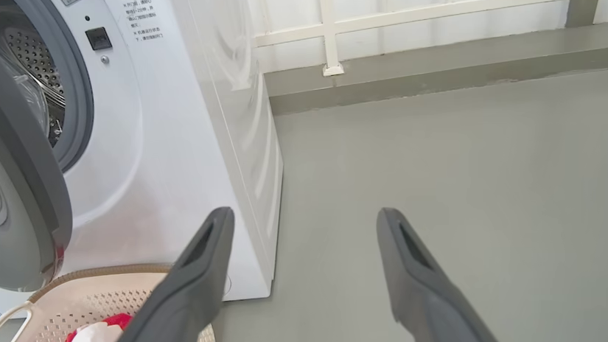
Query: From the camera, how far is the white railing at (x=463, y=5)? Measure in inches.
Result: 51.0 in.
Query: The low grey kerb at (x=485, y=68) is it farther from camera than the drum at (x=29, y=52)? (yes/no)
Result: Yes.
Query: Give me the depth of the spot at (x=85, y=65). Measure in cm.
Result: 43.8 cm.
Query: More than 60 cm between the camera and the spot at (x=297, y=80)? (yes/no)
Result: Yes.
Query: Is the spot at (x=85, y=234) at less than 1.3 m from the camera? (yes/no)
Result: Yes.
